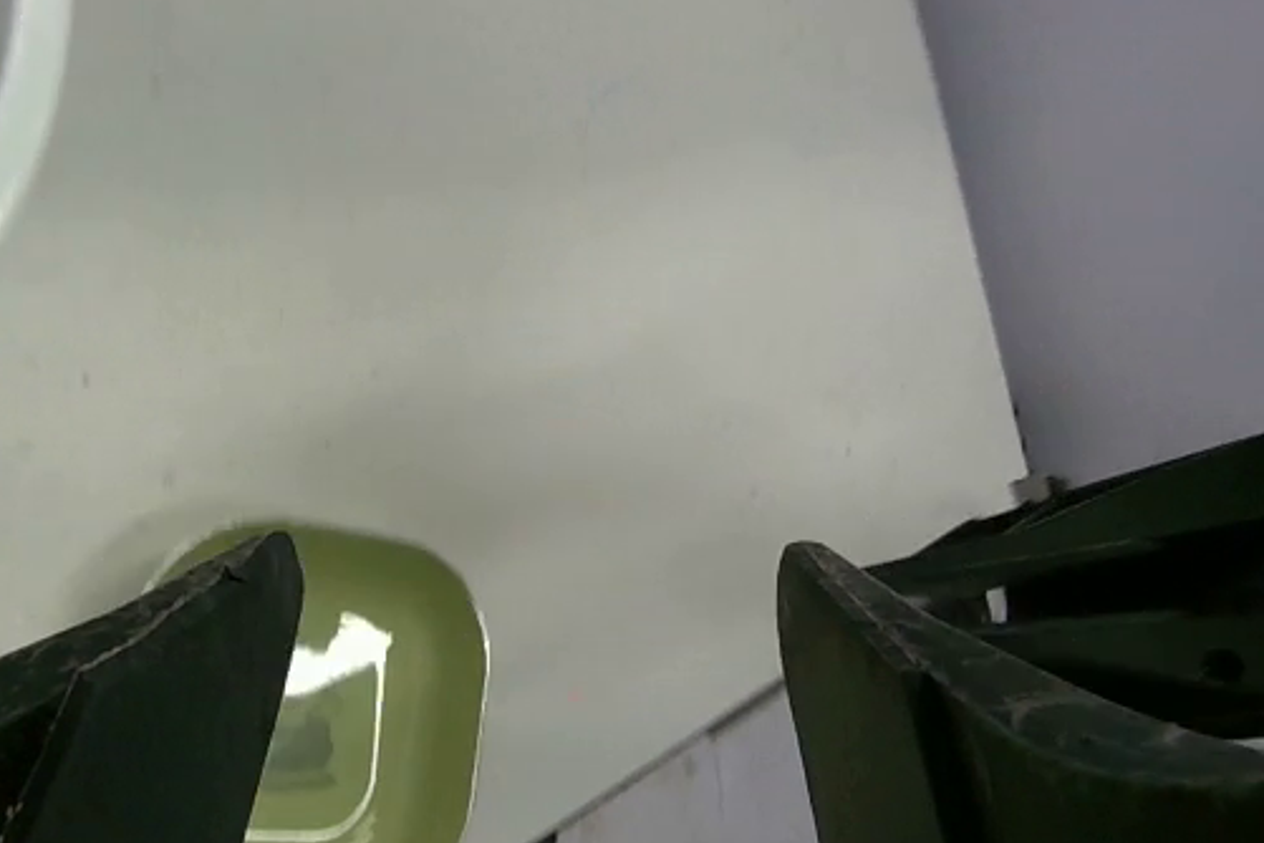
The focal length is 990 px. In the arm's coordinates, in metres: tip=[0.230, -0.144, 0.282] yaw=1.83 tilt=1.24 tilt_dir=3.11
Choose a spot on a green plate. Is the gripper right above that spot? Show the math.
Green plate: at (362, 811)
Spot straight below the gripper: (79, 637)
Offset right in the picture ≈ 0.113 m
Offset up in the picture ≈ -0.063 m
Picture right, in the arm's axes = (cos(yaw), sin(yaw)) = (cos(1.83), sin(1.83)) = (-0.256, 0.967)
Picture up, in the arm's axes = (-sin(yaw), cos(yaw)) = (-0.967, -0.256)
Move = offset right · picture right + offset up · picture up = 0.113 · (-0.256, 0.967) + (-0.063) · (-0.967, -0.256) = (0.032, 0.125) m
New position = tip + move = (0.230, -0.144) + (0.032, 0.125) = (0.262, -0.019) m
Length of the move = √(0.032² + 0.125²) = 0.129 m
Lined up (within 0.02 m)? 0.129 ≥ 0.02, so no
